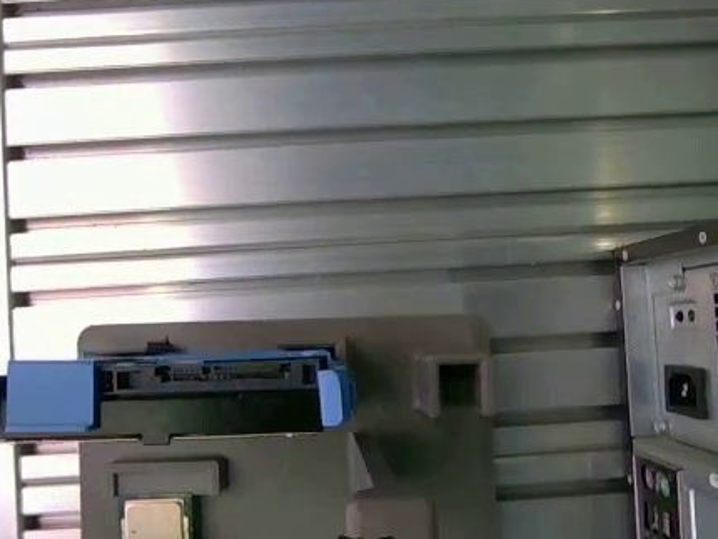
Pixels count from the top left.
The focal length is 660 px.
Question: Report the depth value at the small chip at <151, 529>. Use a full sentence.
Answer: Measured from the camera, the small chip at <151, 529> is 31.8 centimetres away.

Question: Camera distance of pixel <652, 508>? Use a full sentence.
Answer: The photo places pixel <652, 508> at a depth of 32.9 centimetres.

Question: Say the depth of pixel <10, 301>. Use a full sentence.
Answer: Pixel <10, 301> is at a depth of 34.7 centimetres.

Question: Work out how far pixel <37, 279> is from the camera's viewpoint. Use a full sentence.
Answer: Pixel <37, 279> is at a depth of 34.7 centimetres.

